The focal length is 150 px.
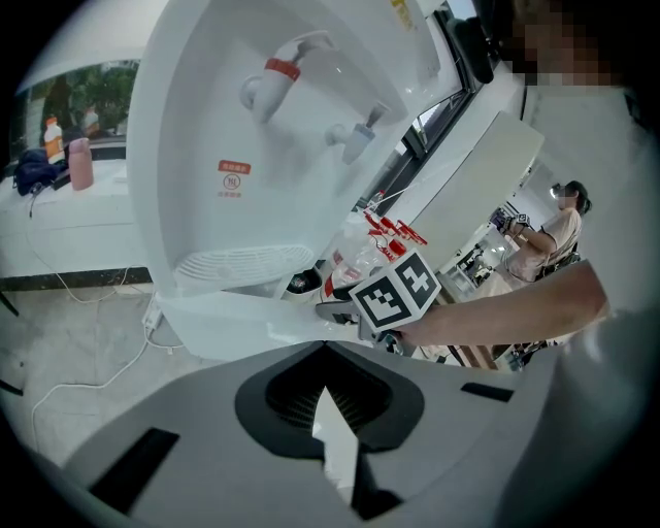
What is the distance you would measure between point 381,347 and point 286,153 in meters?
0.293

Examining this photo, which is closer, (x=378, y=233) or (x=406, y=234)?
(x=378, y=233)

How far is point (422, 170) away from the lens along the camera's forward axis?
105.3 cm

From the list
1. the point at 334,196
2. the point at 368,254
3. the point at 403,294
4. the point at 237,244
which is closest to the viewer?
the point at 403,294

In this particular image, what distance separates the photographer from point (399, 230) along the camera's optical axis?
0.805 metres

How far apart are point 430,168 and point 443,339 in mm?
1372

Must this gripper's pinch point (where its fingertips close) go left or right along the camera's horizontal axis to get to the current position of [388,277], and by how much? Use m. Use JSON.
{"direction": "right", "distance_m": 0.054}

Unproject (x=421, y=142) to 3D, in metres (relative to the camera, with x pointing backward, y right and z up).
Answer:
(-0.906, 0.702, 0.911)

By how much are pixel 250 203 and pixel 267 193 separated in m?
0.026

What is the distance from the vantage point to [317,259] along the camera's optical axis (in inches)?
13.48

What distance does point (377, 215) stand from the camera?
136.1cm

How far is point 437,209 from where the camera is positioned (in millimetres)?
1014

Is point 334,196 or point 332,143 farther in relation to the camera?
point 334,196

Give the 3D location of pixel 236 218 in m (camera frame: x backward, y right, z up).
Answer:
(-0.181, -0.119, 0.058)

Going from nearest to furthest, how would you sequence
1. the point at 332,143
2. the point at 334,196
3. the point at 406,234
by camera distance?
the point at 332,143 < the point at 334,196 < the point at 406,234

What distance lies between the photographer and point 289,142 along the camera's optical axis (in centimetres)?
14.5

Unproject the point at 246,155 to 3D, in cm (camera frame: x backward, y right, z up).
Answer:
(-13.1, -8.4, 11.1)

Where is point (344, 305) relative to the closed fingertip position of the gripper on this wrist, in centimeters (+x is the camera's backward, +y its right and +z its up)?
(-12.3, 1.7, -1.3)

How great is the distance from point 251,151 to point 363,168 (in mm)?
159

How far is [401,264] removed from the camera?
0.531 ft

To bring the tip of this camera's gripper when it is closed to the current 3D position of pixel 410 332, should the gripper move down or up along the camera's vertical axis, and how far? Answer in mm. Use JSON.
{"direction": "down", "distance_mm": 43}

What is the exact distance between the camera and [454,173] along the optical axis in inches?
35.04

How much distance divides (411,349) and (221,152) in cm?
34.7

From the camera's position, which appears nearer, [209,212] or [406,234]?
[209,212]

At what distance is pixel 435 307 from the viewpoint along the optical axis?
180mm

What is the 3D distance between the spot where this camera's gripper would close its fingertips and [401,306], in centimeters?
8.0

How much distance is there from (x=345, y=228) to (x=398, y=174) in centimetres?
88.9
